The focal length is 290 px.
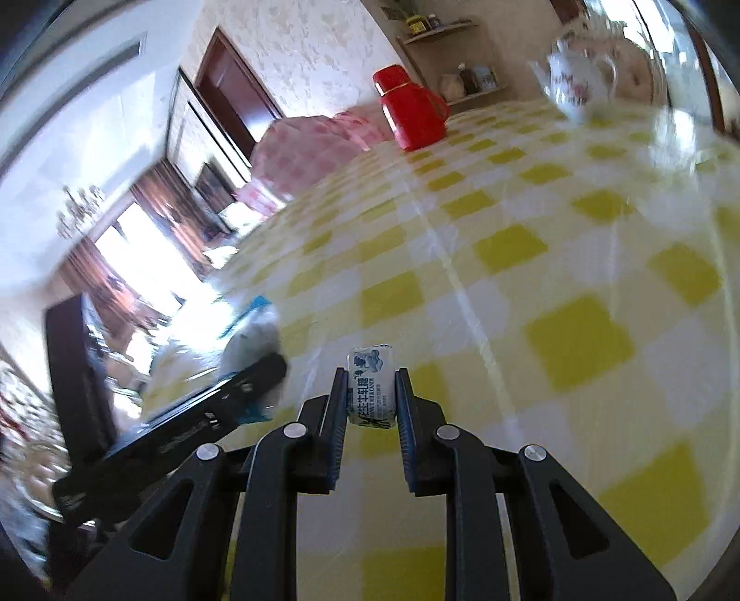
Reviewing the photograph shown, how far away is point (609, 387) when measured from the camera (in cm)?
10.3

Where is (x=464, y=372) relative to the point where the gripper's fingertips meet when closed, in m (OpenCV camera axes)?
(0.054, 0.003, 0.031)

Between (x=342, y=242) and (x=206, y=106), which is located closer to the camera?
(x=342, y=242)

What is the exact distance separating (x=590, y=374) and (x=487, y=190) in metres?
0.268

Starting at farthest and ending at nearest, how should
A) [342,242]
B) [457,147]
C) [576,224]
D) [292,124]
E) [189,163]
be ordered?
1. [189,163]
2. [292,124]
3. [457,147]
4. [342,242]
5. [576,224]

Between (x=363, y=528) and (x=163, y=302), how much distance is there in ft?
17.852

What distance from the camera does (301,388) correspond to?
221 mm

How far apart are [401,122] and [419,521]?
75.4 centimetres

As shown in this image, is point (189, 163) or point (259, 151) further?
point (189, 163)

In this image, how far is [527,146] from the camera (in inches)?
14.04

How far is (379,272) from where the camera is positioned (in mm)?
291

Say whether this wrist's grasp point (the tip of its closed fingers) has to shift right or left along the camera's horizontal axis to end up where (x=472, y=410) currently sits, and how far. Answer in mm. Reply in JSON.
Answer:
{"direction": "right", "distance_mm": 54}

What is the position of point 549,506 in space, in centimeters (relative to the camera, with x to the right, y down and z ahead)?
(4.1, 4.6, 4.3)

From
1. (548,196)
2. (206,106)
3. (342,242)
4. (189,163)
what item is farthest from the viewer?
(189,163)

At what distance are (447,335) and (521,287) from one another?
0.065 metres

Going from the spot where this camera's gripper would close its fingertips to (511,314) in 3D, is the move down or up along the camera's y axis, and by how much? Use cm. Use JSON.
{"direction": "up", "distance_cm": 3.1}

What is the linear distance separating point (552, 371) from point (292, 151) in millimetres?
1419

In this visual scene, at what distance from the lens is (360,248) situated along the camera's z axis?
35.7 centimetres

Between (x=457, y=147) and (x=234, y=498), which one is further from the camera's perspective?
(x=457, y=147)

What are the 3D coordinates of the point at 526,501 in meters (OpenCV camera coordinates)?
(0.038, 0.048, 0.050)

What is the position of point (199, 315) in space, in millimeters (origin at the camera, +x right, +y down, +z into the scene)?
(-379, 18, 546)

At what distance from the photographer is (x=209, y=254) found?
3.927m

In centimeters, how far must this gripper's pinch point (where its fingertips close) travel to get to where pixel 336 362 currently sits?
10.0

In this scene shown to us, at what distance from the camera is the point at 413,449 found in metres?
0.072

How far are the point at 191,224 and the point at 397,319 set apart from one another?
5383 mm

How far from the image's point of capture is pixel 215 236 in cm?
455.7

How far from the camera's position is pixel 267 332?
0.176 metres
